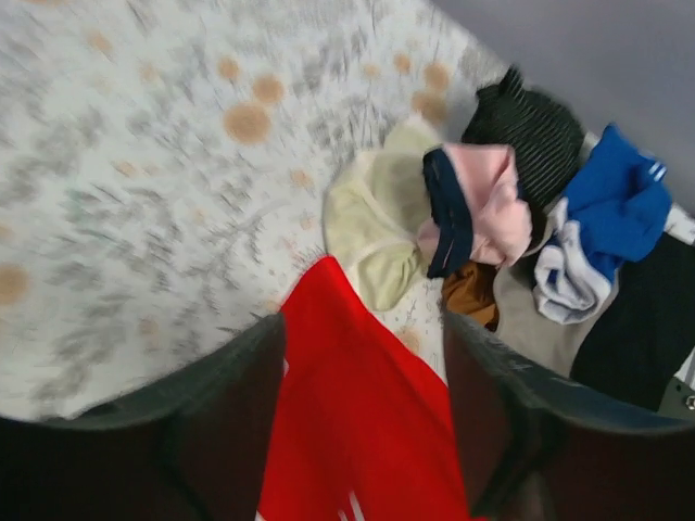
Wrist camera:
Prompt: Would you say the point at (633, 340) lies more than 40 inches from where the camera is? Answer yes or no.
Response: No

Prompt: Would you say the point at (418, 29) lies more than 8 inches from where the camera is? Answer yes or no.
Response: Yes

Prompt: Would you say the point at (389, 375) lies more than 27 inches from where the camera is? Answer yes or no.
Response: No

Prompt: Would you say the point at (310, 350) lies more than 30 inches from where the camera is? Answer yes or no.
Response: No

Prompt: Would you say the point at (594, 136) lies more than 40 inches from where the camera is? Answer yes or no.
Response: No

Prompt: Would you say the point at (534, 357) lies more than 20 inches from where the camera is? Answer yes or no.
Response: No

